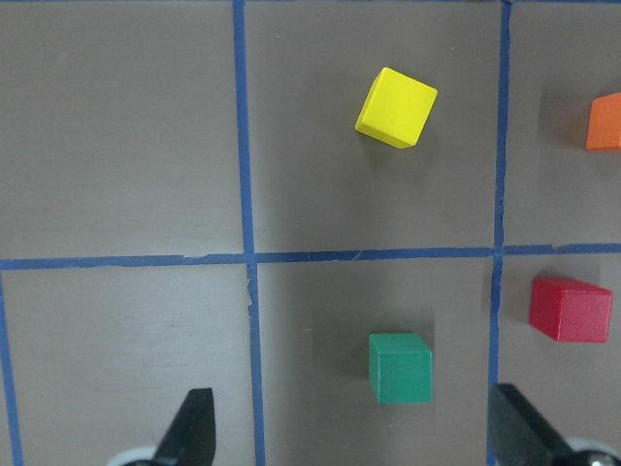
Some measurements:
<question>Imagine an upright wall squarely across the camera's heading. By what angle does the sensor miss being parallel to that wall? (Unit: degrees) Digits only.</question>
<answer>82</answer>
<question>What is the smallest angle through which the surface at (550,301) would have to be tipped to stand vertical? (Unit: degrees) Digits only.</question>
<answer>0</answer>
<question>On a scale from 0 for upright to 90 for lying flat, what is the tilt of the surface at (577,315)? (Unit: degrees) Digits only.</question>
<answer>88</answer>
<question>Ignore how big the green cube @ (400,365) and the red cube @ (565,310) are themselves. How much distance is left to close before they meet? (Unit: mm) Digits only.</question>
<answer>112</answer>
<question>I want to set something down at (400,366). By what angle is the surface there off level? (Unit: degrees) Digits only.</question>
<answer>2</answer>
